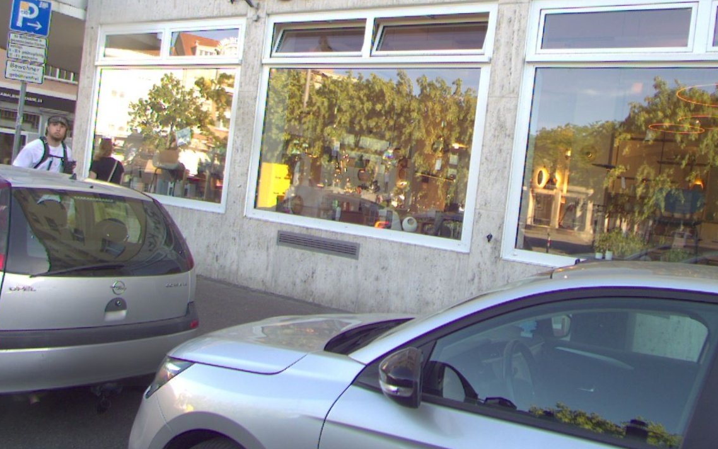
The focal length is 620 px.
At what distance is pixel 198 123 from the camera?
50.6ft

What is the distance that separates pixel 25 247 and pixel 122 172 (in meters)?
6.14

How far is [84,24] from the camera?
10.6m

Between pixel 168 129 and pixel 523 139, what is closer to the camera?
pixel 523 139

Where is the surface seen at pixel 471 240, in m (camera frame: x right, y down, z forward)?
(1.21, 0.16, 6.56)

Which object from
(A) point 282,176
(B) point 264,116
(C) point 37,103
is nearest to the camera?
(B) point 264,116

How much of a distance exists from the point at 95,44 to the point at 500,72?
7.01m

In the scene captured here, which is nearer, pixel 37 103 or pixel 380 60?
pixel 380 60

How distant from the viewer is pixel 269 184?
8.60 m

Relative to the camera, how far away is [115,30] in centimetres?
1002

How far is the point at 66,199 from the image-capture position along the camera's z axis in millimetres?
3835

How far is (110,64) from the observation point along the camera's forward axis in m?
9.96

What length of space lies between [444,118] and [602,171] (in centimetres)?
333

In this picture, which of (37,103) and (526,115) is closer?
(526,115)

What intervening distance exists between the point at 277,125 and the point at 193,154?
1450 mm

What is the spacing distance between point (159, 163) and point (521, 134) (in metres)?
5.76

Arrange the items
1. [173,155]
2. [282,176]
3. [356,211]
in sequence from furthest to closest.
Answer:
[356,211]
[173,155]
[282,176]

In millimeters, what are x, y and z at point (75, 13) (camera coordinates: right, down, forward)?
(-4601, -3315, 10321)

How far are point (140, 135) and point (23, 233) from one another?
811 centimetres

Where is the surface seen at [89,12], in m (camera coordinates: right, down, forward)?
(-4.38, -3.34, 10.33)

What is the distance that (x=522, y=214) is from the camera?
638 cm

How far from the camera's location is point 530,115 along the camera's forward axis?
626 cm

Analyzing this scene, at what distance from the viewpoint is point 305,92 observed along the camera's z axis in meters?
17.1
